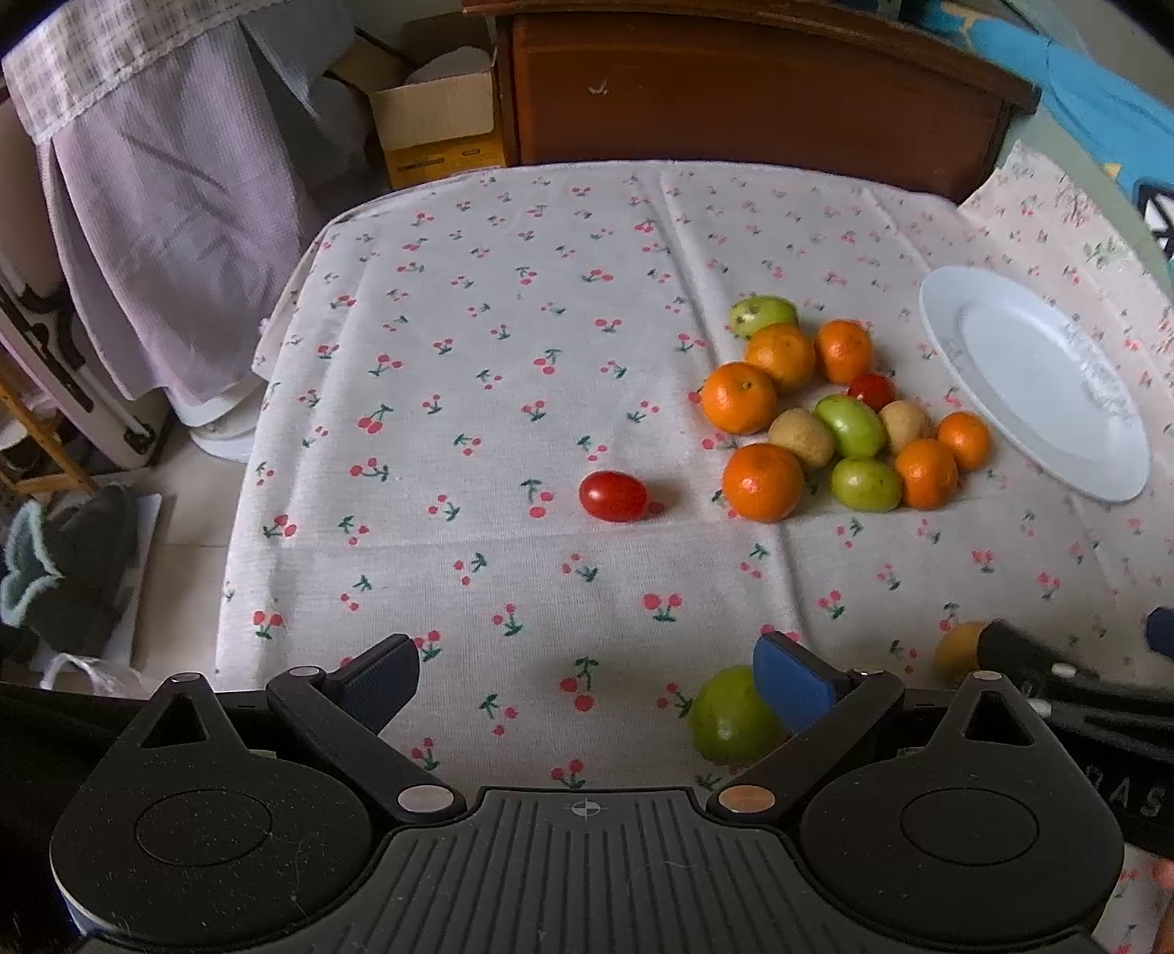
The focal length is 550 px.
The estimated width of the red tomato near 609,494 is 2.6 centimeters.
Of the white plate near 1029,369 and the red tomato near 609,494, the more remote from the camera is the white plate.
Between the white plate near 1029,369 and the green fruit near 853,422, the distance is 19.1 centimeters.
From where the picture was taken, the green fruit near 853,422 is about 21.4 centimeters away.
